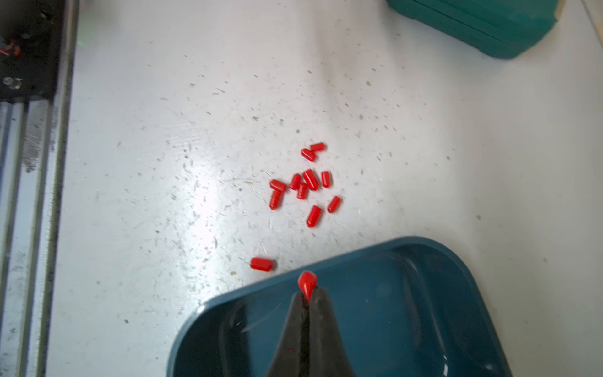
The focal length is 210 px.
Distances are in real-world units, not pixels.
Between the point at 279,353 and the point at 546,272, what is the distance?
32.5 centimetres

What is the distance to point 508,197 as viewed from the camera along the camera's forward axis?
0.25 m

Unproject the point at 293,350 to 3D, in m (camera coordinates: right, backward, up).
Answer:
(-0.003, -0.066, -0.048)

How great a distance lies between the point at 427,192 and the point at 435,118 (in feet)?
0.29

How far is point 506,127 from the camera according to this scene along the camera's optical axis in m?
0.26

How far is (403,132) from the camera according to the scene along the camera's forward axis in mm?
259

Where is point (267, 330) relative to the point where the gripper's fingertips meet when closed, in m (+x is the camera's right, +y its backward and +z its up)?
(-0.039, -0.124, -0.089)

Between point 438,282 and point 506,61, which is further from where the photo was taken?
point 506,61

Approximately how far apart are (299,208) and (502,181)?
0.24 meters

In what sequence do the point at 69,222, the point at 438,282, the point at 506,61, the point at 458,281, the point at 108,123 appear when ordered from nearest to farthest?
the point at 458,281 < the point at 438,282 < the point at 69,222 < the point at 108,123 < the point at 506,61

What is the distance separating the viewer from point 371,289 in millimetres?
225

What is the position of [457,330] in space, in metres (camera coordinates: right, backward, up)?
(0.143, -0.197, -0.126)

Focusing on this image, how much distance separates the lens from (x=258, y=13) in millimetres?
286

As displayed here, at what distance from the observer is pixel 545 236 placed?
0.786 ft

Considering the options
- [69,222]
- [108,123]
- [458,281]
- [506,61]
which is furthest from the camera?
[506,61]

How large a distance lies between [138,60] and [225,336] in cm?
33.0

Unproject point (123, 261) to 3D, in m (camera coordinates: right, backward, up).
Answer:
(-0.198, -0.231, -0.078)

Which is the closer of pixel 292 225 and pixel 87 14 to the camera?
pixel 292 225

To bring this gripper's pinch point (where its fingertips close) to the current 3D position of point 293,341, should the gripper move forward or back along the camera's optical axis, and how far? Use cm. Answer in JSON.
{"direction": "back", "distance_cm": 2.6}

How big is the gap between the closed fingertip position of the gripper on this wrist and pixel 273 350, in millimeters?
164

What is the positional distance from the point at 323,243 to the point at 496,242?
0.637 feet

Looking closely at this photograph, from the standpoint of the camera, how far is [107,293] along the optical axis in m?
0.23

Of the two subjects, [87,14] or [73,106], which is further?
[87,14]

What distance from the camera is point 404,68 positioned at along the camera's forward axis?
0.27 meters

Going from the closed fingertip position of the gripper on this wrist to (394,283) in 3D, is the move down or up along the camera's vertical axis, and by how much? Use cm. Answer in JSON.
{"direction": "down", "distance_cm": 4.7}

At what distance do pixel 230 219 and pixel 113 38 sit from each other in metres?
0.28

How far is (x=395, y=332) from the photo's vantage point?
8.59 inches
